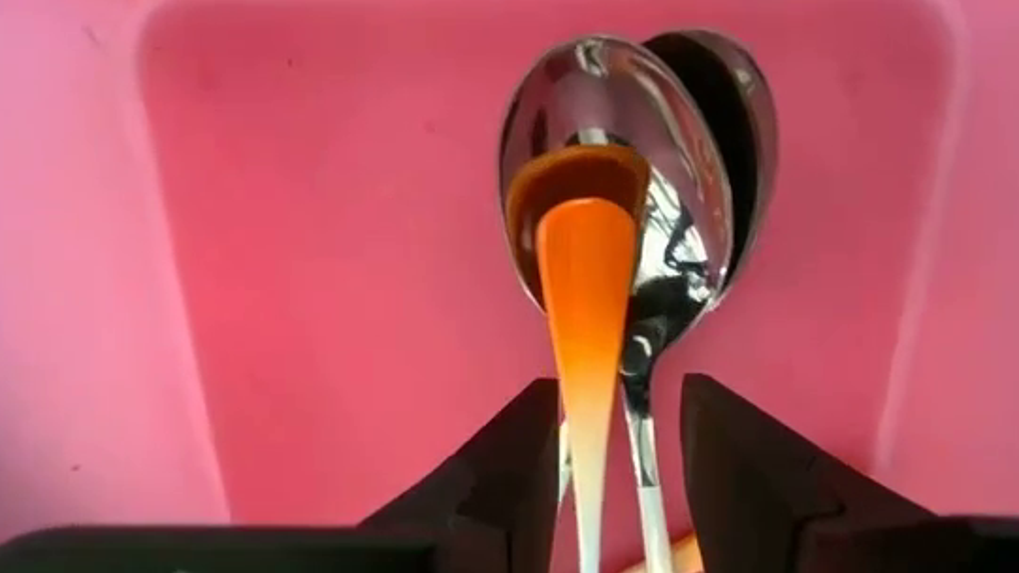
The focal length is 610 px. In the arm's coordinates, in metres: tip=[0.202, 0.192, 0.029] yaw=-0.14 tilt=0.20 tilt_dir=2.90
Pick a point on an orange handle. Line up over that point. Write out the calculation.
Orange handle: pixel (586, 317)
Where the gripper would land: (613, 404)
Error right in the picture ~ -0.004 m
Error up in the picture ~ 0.020 m
Picture right, in the arm's axes = (cos(yaw), sin(yaw)) = (cos(-0.14), sin(-0.14)) = (0.990, -0.140)
Picture up, in the arm's axes = (-sin(yaw), cos(yaw)) = (0.140, 0.990)
Move = error right * picture right + error up * picture up = -0.004 * (0.990, -0.140) + 0.020 * (0.140, 0.990) = (-0.001, 0.020) m
Target = tip + move = (0.202, 0.192) + (-0.001, 0.020) = (0.201, 0.212) m
Distance to move = sqrt((-0.001)**2 + 0.020**2) = 0.02002 m
Lined up to begin with (within 0.02 m)? 0.02002 >= 0.02, so no
